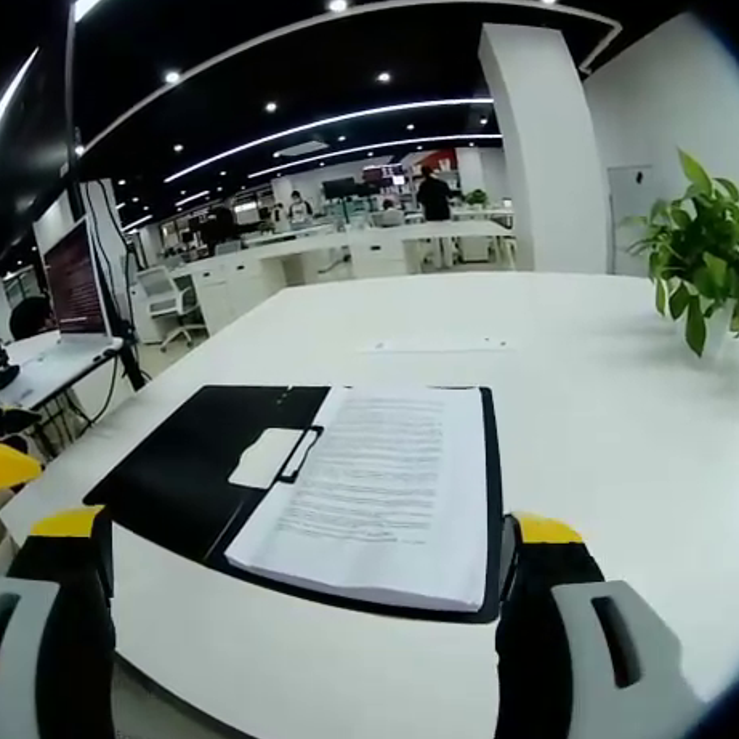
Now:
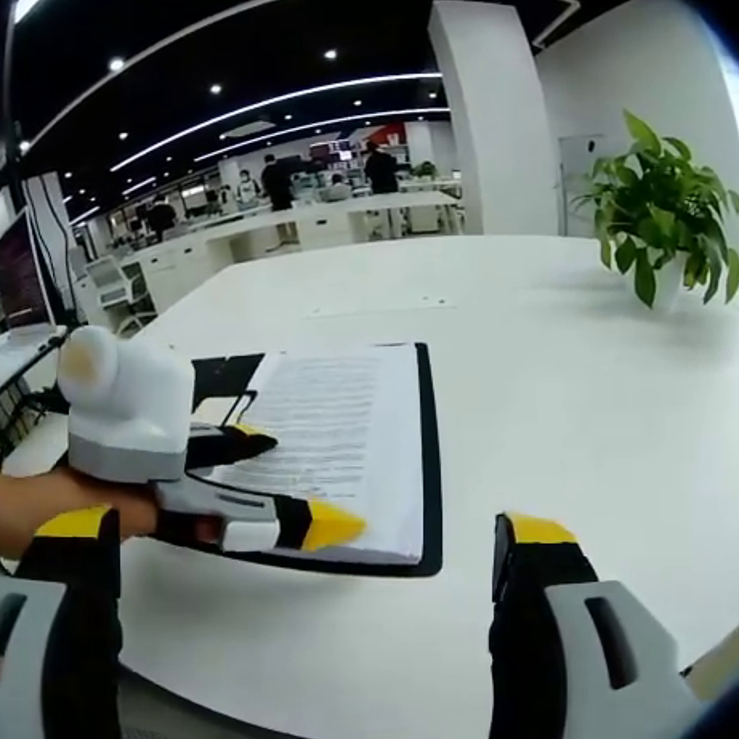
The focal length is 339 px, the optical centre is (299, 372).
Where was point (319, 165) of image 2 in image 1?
[372, 189]
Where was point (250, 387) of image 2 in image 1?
[316, 421]
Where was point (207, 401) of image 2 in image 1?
[269, 432]
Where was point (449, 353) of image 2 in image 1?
[511, 398]
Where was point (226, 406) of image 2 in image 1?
[291, 439]
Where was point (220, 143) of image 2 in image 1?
[274, 161]
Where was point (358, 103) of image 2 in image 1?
[410, 127]
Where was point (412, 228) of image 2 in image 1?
[463, 257]
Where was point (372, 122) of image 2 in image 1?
[424, 147]
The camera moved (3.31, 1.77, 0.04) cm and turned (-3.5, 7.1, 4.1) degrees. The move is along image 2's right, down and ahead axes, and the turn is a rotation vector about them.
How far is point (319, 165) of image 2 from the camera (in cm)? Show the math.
Same point in image 1: (372, 189)
Lens distortion: too large to triangulate
Depth ≈ 442.5 cm
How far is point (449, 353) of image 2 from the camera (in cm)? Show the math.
Same point in image 1: (511, 398)
Lens distortion: too large to triangulate
Depth ≈ 40.9 cm
